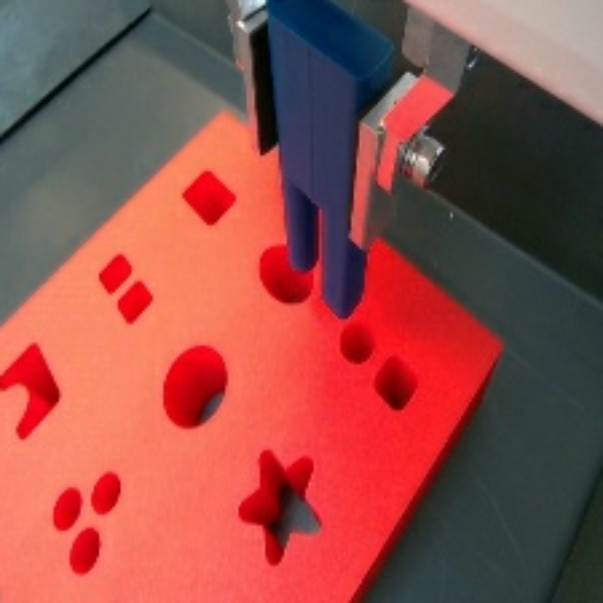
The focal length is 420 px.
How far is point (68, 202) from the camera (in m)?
0.38
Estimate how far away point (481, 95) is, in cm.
26.2
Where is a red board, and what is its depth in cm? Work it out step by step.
Location: (154, 422)
Edges: (37, 292), (371, 570)
Apparent span = √((371 - 37)² + (570 - 292)²) = 435 px
Actual span ≈ 23.4 cm
Distance from the camera = focal length × actual span / apparent span = 420 × 23.4 / 435 = 22.6 cm
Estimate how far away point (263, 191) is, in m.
0.28
